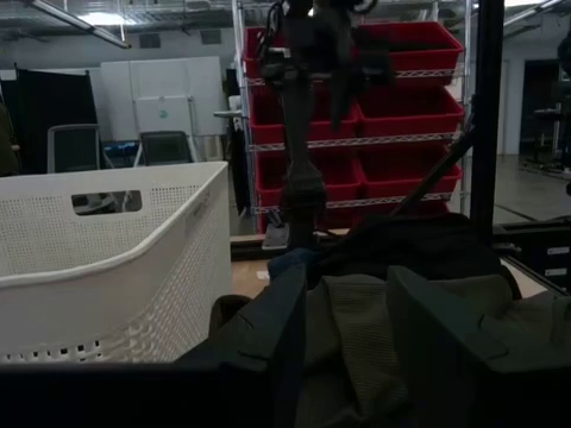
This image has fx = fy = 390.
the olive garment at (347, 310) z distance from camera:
26.8 cm
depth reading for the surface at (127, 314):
13.4 cm
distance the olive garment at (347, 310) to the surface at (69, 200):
36.6 cm
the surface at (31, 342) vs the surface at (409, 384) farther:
the surface at (31, 342)
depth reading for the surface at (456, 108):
205.7 cm
